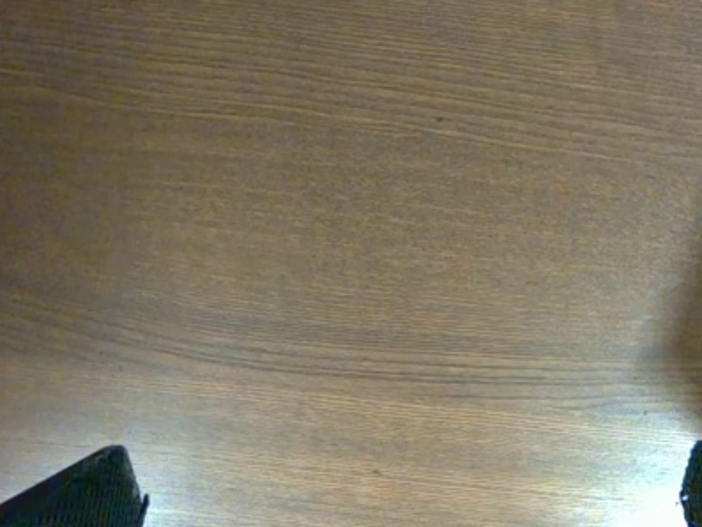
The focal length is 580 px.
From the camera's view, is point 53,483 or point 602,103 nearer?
point 53,483

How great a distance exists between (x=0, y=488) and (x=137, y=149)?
0.256 m

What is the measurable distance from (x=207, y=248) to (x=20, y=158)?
137 millimetres

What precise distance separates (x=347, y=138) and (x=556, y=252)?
0.155 metres

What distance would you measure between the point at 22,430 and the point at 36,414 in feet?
0.051

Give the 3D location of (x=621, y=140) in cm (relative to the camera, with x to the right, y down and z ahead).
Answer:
(17.6, -8.0, 35.5)

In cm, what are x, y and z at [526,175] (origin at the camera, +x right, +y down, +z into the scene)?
(11.5, -5.7, 36.5)

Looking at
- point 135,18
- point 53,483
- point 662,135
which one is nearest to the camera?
point 53,483

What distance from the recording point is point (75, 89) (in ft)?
1.304

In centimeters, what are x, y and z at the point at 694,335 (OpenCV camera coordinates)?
(23.0, 4.8, 35.8)

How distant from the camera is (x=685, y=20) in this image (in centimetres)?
34.4

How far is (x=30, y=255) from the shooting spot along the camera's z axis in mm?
410

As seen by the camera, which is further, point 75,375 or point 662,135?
point 75,375

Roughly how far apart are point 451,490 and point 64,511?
1.141 feet

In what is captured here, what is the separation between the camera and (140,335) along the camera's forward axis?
1.330ft

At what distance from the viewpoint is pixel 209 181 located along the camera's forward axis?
39.1cm

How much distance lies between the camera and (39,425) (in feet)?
1.377

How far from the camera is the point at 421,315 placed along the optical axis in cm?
38.0

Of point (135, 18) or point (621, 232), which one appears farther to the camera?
point (135, 18)

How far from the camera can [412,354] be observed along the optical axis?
38.3cm

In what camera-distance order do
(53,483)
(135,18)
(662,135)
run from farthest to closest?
1. (135,18)
2. (662,135)
3. (53,483)

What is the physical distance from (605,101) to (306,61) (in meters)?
0.195

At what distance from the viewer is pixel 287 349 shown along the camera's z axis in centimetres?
39.4
